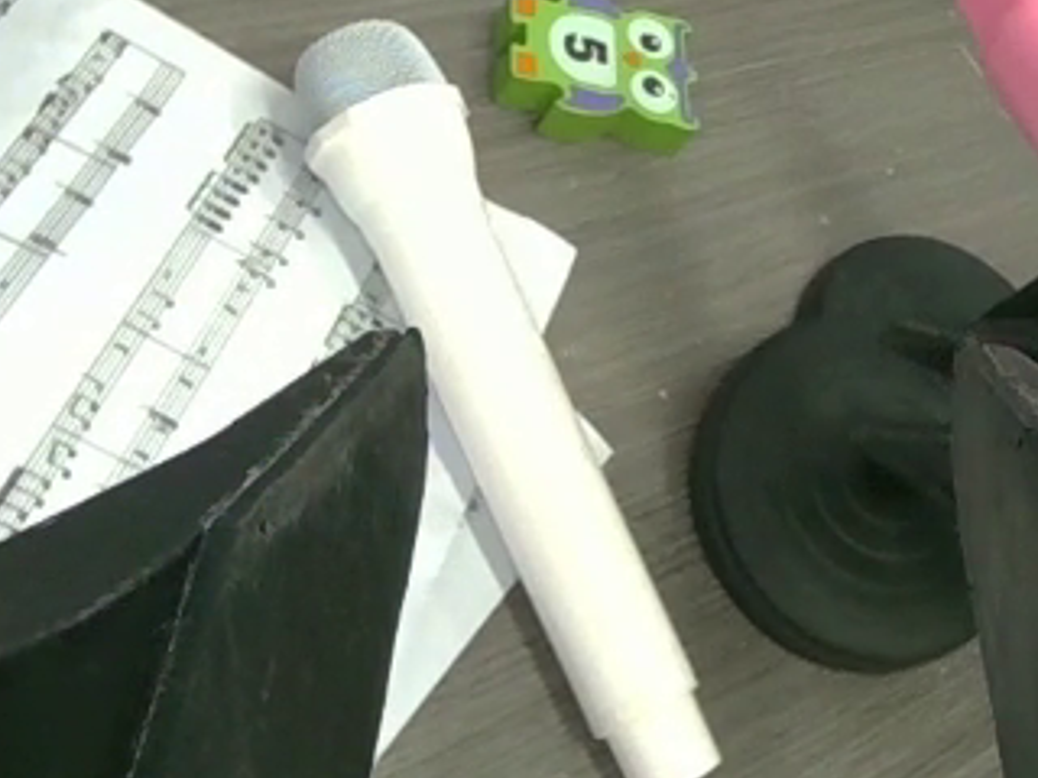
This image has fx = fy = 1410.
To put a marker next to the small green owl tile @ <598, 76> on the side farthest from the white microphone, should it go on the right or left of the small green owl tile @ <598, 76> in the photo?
Right.
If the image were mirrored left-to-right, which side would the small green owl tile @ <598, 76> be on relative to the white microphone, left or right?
Left.
